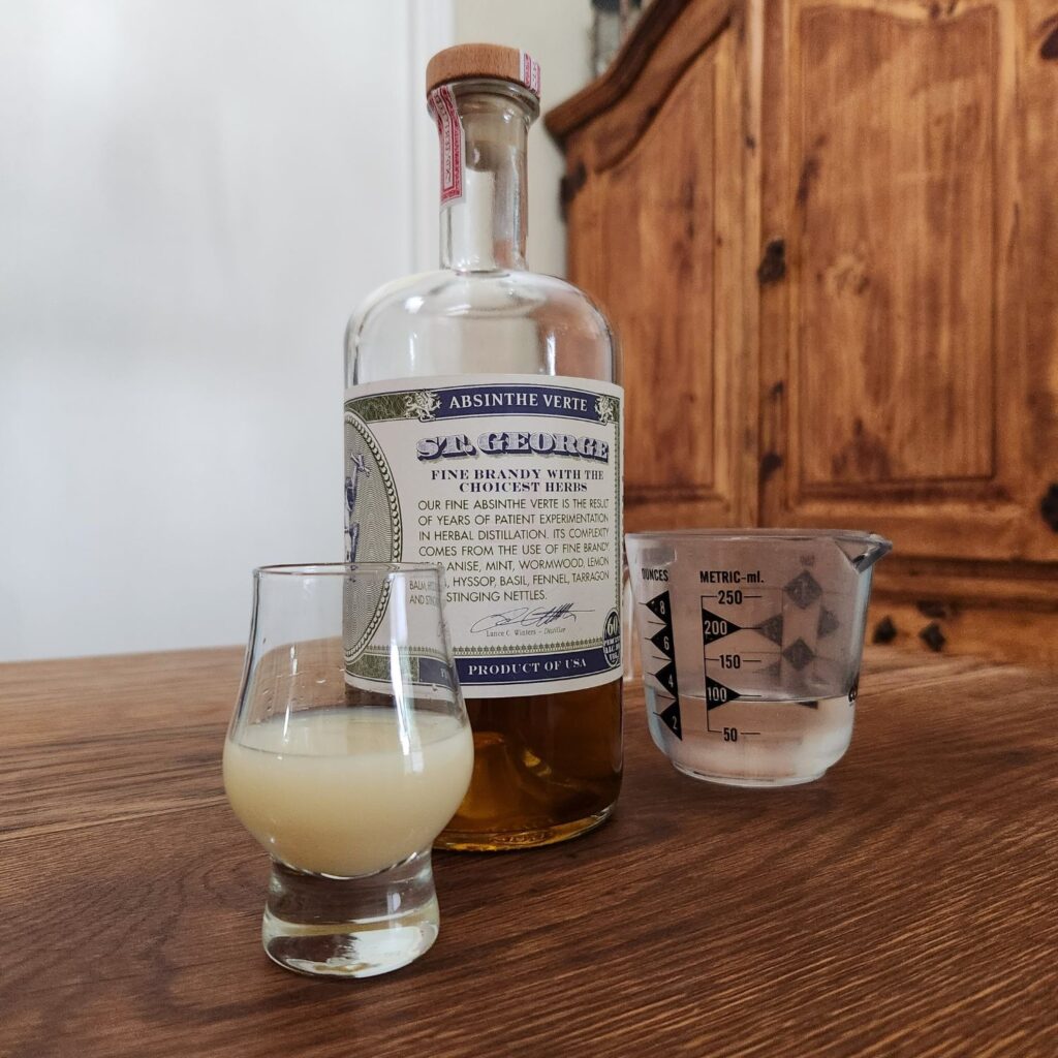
Can you measure the snifter glass located at (348, 759) to the wooden cork stopper located at (483, 66) (centimeters)?
22.7 centimeters
Which is nearest the camera out of the wooden cork stopper and the snifter glass?
the snifter glass
The glass measuring cup closer than 70 centimeters to the lens? (Y/N)
Y
Quick one: depth of the absinthe bottle located at (497, 470) (centimeters)?
44.6 centimeters
For this image, determine the depth of the spot at (535, 612). Answer in centimeters.
45.0 centimeters
What depth does the camera see the spot at (314, 577) at (centimeters)?
38.8 centimeters
depth of the spot at (768, 774)
Answer in centimeters.
50.0 centimeters
